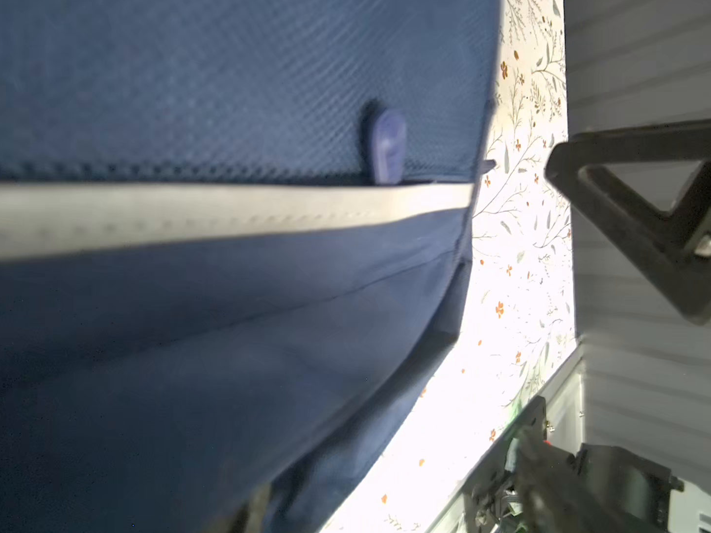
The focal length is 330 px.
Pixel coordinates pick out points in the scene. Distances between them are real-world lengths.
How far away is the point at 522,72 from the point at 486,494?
0.437 m

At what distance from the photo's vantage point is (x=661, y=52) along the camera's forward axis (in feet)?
1.395

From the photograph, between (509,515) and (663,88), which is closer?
(509,515)

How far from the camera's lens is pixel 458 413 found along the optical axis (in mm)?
309

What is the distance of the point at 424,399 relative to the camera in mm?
275

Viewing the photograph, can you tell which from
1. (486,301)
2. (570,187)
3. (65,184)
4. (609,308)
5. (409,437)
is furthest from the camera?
(609,308)

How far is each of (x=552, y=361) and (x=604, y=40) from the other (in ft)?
1.567

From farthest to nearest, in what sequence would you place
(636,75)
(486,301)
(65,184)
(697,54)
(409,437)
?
(636,75)
(697,54)
(486,301)
(409,437)
(65,184)

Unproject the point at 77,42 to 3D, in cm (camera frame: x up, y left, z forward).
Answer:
(2.7, 3.5, 4.5)

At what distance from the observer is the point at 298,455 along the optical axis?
83 mm

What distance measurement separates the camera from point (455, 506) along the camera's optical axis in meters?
0.313

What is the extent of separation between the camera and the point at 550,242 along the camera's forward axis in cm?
44.3

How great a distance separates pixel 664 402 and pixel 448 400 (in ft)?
1.573

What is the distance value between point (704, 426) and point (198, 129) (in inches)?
29.40

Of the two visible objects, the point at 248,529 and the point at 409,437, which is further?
the point at 409,437

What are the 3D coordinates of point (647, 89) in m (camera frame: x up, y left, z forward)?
(0.248, -0.438, 0.444)

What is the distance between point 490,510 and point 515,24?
0.453m

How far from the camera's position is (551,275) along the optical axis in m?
0.445

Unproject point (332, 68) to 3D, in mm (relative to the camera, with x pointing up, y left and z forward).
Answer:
(35, 4, 63)

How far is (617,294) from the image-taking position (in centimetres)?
52.2

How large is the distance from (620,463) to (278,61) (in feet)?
1.356

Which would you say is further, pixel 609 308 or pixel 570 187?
pixel 609 308

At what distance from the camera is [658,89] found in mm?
434
